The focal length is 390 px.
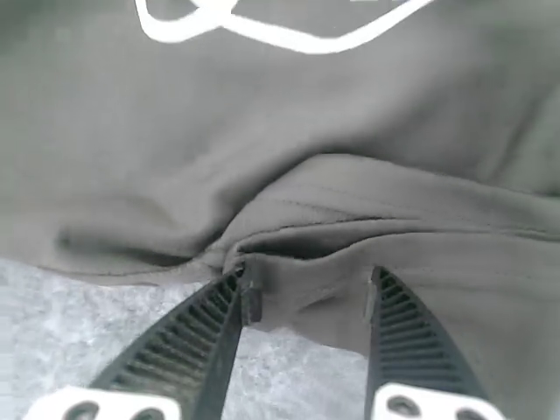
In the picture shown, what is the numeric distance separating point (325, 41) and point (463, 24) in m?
0.044

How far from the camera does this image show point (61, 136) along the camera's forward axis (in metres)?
0.127

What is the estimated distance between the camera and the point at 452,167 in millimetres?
136

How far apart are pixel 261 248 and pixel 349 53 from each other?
71 millimetres

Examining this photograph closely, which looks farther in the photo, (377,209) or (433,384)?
(377,209)

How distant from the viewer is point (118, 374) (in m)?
0.081

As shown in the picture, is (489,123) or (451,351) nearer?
(451,351)

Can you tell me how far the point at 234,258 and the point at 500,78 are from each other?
106 millimetres

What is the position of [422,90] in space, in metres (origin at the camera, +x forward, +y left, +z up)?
(0.127, -0.043, 0.038)

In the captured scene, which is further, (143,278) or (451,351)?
(143,278)

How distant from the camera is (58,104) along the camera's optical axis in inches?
4.90

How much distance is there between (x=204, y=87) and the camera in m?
0.127

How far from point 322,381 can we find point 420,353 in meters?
0.072

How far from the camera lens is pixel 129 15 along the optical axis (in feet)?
0.397

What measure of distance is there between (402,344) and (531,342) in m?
0.083

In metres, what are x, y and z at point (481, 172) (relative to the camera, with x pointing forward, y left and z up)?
(0.137, -0.067, 0.013)

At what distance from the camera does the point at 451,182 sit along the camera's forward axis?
135mm

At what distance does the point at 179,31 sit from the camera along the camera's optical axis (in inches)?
4.89

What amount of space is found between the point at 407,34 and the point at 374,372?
10.3 centimetres

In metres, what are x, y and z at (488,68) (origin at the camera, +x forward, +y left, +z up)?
(0.128, -0.065, 0.046)

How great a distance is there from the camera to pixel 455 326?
0.475 feet
